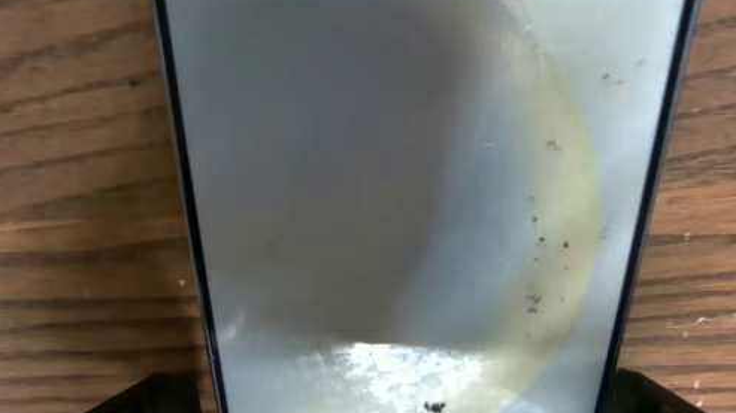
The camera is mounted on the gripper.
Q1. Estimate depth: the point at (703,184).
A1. 8.4 cm

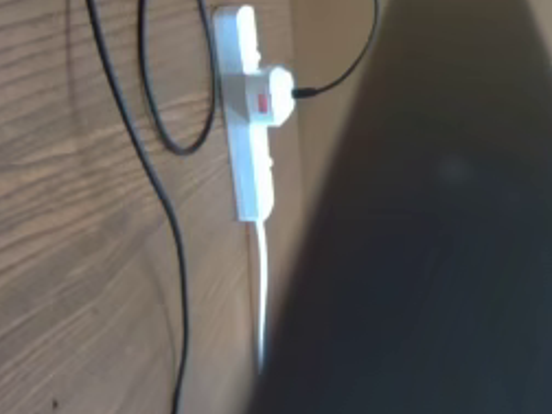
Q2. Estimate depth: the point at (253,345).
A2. 76.9 cm

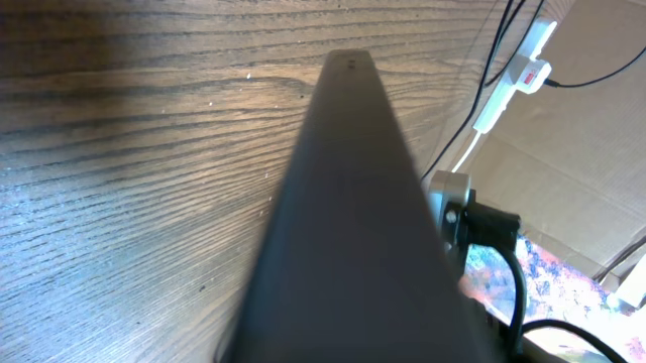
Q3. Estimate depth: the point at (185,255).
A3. 16.7 cm

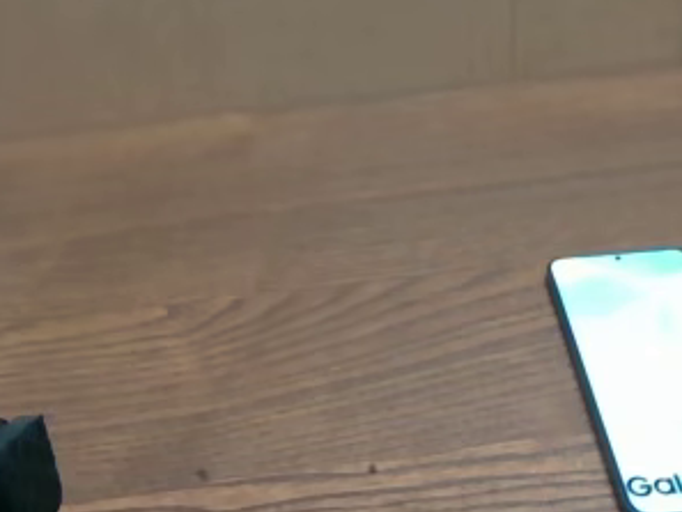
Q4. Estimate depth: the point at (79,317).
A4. 40.8 cm

